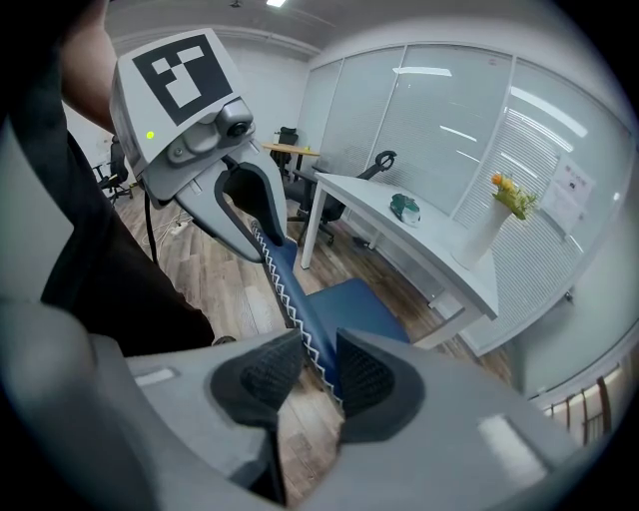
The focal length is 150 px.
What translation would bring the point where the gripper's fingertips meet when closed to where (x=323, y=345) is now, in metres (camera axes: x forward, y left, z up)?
(0.001, -0.009, -0.019)

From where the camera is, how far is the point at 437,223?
706 mm

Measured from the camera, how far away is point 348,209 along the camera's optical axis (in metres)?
2.018

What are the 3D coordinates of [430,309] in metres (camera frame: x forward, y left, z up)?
(1.241, -1.078, -0.542)

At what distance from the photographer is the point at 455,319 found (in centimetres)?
37.3

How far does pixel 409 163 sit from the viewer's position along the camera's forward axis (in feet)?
3.960

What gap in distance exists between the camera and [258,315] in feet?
2.839

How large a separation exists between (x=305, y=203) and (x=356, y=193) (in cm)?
67.9

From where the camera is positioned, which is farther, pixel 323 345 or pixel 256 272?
pixel 256 272

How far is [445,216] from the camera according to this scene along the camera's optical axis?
3.273ft

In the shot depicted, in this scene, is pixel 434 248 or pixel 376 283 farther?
pixel 376 283

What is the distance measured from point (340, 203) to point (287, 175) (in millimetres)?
2277

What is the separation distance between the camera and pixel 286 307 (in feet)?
0.407

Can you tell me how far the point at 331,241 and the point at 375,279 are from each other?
0.621 meters

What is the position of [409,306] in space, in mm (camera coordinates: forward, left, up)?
(1225, -812, -478)

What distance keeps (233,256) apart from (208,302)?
446mm

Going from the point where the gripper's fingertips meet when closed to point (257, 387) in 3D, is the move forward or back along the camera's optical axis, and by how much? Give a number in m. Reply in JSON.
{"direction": "back", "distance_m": 0.052}

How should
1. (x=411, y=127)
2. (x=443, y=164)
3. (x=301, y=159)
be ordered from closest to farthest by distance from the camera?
(x=443, y=164) → (x=411, y=127) → (x=301, y=159)

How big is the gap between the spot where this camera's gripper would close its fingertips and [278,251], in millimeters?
82

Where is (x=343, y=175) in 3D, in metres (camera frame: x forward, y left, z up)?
(1.952, -0.314, 1.128)

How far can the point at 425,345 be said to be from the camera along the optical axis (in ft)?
1.539

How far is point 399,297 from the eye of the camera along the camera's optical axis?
50.54 inches

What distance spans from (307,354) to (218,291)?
1.070m

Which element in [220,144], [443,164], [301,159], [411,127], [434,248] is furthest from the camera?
[301,159]

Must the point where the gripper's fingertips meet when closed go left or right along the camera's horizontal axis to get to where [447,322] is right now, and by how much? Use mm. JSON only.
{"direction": "right", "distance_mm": 442}

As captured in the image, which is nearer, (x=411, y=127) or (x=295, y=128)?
(x=411, y=127)

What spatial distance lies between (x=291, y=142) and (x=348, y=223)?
7.293 ft
